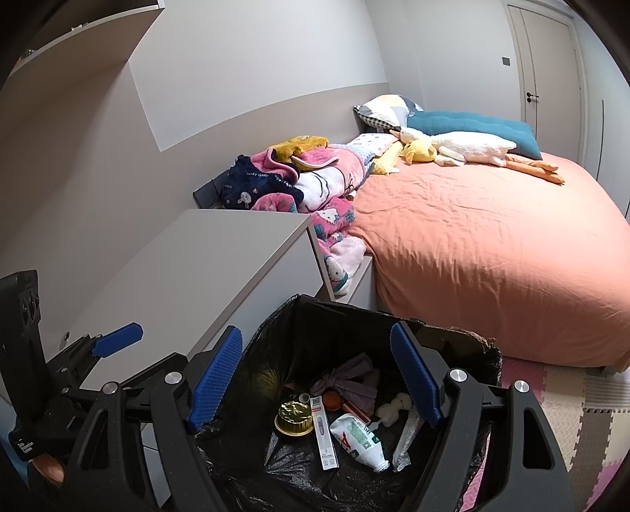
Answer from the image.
dist the gold foil cup @ (293, 417) to the spot at pixel (354, 244), in mm? Answer: About 571mm
So how far away from us is the spot at pixel (220, 412) in this picture, in mm? Answer: About 311mm
What's the distance from my viewpoint to the crushed white bottle @ (360, 443), in mm? Answer: About 345mm
What's the camera depth reading for the gold foil cup @ (293, 417), in mm? Answer: About 406mm
In this picture, how far from the camera is the black bag @ (283, 327), in mm? Answer: About 422mm
How much more distant than the white test stick @ (325, 437) is the orange cover @ (492, 244), in mm? Answer: About 281mm
is the purple crumpled wrapper @ (346, 380) closer than 900mm to the camera Answer: Yes
